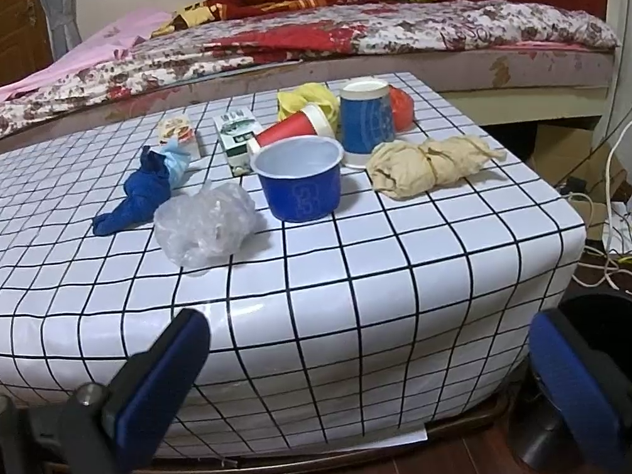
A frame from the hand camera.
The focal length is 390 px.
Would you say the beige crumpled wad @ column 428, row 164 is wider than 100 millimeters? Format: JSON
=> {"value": false}
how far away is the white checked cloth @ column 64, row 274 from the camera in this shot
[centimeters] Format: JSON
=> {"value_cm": 28.0}
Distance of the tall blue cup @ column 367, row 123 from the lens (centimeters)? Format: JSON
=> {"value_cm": 38.5}
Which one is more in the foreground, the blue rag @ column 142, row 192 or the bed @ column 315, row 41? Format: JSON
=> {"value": "blue rag"}
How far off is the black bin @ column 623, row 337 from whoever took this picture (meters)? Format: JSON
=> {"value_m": 0.474}
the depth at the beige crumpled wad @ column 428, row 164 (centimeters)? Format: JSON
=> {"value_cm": 34.8}
